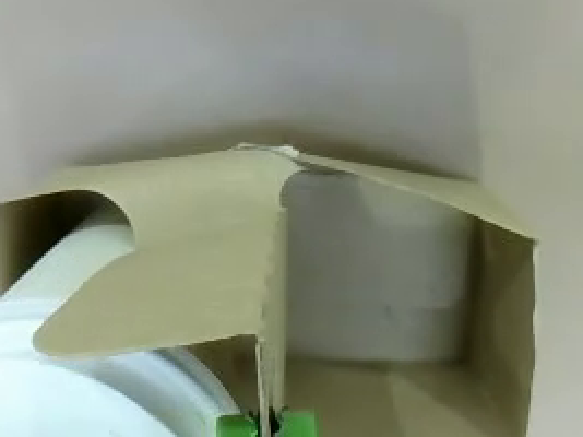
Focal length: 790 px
the depth at the surface at (180, 27)?
31.3cm
The surface at (136, 431) or the surface at (398, 350): which one is farther away from the camera?
the surface at (398, 350)
Tell me how far into the scene the surface at (507, 322) sits, measured from the camera.
31.0cm
Along the viewing direction, how far away is the surface at (361, 217)?
33.3cm
Length of the straight line joining the surface at (180, 27) and the surface at (361, 217)?
10.9cm
If I'm looking through this camera, how far away is the surface at (418, 90)?
32.1cm
At what distance from the camera does the surface at (490, 186) appear?
33.1cm
